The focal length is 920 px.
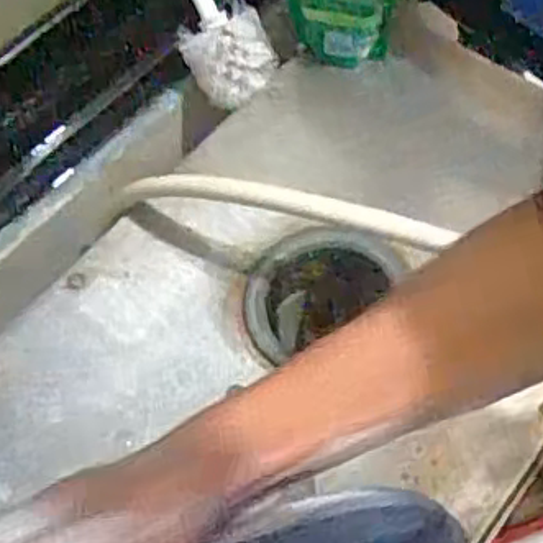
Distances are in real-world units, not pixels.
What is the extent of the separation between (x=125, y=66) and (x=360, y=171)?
0.23 meters

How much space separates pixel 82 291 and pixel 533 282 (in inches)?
16.27

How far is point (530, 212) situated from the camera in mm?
421

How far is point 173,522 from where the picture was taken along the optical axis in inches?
13.75

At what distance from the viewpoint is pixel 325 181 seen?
2.668 feet

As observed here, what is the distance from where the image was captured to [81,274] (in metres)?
0.74

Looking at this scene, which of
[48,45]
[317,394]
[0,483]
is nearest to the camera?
[317,394]

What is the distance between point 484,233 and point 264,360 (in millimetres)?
297

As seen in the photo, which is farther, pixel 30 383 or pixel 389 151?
pixel 389 151

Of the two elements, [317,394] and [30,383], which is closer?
[317,394]

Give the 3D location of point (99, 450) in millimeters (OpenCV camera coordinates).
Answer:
(-120, 125, 667)

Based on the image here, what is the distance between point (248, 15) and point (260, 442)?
513mm

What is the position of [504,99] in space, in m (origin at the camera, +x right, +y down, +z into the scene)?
(0.207, -0.153, 0.804)

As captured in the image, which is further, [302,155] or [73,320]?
[302,155]

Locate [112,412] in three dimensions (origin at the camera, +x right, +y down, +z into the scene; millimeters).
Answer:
(-113, 100, 676)

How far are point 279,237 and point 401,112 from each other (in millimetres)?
177

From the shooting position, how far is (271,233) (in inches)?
28.55

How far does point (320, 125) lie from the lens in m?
0.81

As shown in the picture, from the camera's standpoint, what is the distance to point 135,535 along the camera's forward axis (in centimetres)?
34.2

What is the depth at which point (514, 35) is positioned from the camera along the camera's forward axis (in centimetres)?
79.9

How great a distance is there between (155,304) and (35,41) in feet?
0.79

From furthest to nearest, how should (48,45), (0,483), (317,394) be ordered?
(48,45)
(0,483)
(317,394)

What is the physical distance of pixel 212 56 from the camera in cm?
80.1
